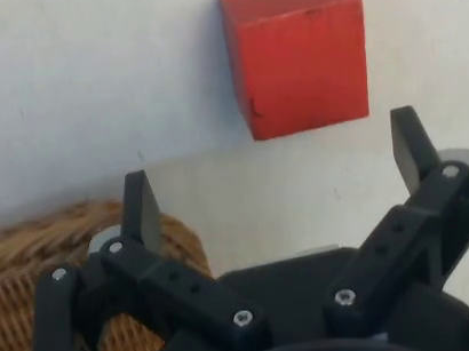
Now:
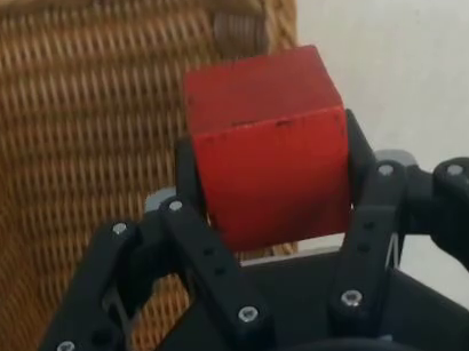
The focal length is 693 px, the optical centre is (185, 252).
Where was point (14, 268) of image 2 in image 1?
out of view
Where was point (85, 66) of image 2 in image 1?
[21, 305]
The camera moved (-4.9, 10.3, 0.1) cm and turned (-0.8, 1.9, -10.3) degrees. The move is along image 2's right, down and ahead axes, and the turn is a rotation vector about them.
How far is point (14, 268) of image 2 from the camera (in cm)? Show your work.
Same point in image 1: out of view, so can't triangulate
Depth ≈ 41.8 cm
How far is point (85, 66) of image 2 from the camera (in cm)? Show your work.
Same point in image 1: (21, 305)
Lens distortion: small
Corrected for the turn = (21, 305) rotated by (0.8, -1.9, 10.3) degrees = (-9, 263)
Disparity in y = 263 - 66 = 197 px
Pixels from centre = 263 - 252 = 11 px
Depth = (focal length * move down - pixels from centre * move ahead) / disparity = (693 * 10.3 - 11 * 0.1) / 197 = (7137.9 - 1.1) / 197 = 7136.8 / 197 = 36.2 cm
